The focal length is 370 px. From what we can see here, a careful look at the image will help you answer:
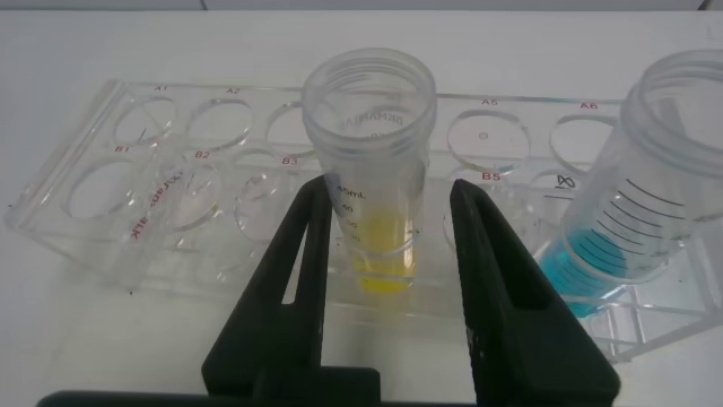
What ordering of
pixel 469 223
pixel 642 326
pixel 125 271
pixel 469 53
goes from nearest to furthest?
1. pixel 469 223
2. pixel 642 326
3. pixel 125 271
4. pixel 469 53

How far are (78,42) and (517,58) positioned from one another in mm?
370

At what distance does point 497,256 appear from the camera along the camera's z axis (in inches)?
3.70

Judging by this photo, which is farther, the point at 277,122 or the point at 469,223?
the point at 277,122

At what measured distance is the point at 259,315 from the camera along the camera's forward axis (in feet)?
0.256

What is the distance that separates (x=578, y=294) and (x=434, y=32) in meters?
0.224

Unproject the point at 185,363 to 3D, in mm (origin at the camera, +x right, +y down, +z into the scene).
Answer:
(-82, 73, 172)

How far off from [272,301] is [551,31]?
29.1 cm

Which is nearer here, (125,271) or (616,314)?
(616,314)

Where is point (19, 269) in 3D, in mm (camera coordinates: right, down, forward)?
(-194, 35, 208)

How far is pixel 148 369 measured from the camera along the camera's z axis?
172 mm

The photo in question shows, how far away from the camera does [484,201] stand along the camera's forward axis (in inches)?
4.28

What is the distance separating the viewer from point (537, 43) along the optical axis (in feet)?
0.869

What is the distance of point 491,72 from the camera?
254 mm

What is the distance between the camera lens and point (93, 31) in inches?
12.97

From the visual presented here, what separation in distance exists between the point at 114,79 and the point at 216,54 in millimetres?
83

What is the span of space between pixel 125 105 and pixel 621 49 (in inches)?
14.19

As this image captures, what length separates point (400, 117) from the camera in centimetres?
11.8

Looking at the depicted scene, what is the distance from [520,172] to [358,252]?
117 mm

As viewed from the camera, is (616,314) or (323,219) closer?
(323,219)

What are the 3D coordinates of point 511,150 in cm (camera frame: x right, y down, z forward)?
(9.1, -3.4, 21.8)

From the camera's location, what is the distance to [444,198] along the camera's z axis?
0.199 meters

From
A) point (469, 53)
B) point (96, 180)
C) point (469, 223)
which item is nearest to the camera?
point (469, 223)
